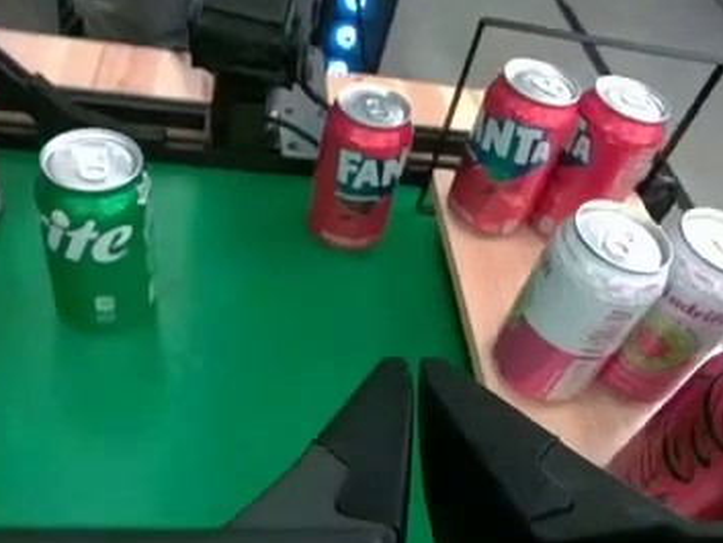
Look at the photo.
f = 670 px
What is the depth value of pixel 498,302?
471 millimetres
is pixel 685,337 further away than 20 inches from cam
No
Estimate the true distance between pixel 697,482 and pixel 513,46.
2692 millimetres
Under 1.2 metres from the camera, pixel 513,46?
No
